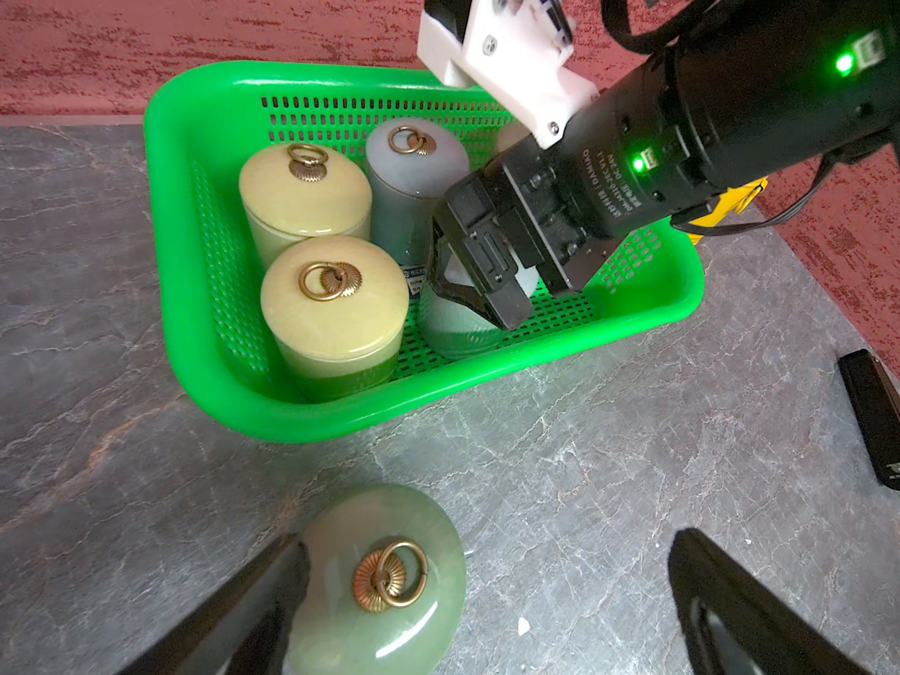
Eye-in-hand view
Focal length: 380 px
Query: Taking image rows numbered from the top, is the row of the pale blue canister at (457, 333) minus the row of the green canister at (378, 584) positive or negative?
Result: negative
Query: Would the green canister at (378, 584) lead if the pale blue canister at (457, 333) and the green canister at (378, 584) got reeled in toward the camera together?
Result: yes
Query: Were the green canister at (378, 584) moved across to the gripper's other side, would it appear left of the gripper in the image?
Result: no
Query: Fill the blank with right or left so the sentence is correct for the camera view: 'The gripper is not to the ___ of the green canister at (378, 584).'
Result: left
